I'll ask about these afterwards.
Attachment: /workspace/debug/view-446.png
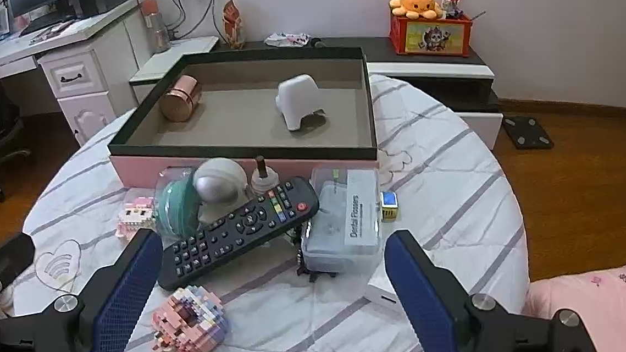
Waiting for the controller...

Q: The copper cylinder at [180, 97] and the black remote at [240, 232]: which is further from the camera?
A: the copper cylinder
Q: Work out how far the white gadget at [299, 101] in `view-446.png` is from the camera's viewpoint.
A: 39.6 centimetres
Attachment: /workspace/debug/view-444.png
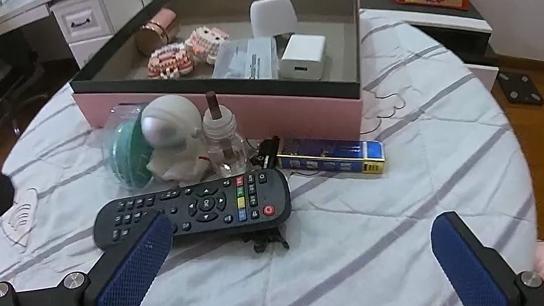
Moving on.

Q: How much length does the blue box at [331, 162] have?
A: 7.9 centimetres
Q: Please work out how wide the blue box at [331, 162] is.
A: 2.4 centimetres
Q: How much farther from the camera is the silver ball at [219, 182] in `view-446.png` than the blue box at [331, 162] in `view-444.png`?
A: 5.8 centimetres
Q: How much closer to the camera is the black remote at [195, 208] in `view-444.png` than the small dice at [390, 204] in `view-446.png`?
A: 10.0 centimetres
